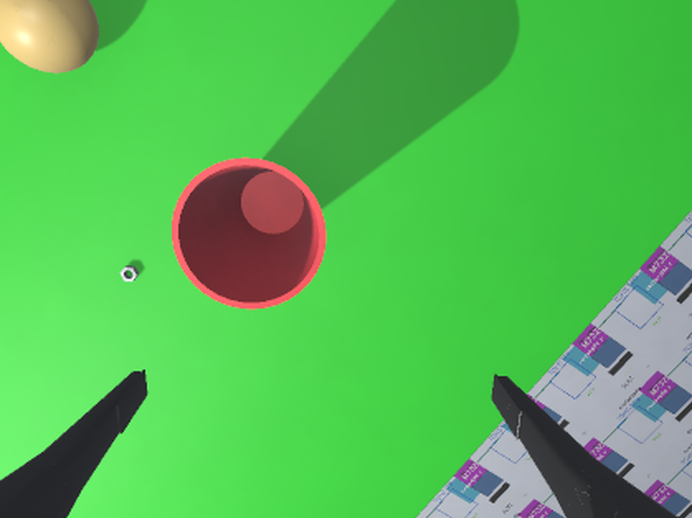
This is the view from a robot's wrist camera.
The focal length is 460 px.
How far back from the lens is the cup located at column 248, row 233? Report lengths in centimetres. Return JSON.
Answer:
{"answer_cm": 28.2}
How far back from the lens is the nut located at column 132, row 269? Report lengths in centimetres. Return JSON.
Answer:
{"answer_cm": 29.8}
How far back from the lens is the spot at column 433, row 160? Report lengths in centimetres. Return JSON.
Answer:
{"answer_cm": 29.7}
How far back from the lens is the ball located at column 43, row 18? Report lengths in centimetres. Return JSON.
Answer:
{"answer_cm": 21.8}
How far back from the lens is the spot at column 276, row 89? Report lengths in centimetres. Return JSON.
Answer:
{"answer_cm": 27.9}
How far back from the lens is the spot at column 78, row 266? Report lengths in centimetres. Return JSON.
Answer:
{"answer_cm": 30.0}
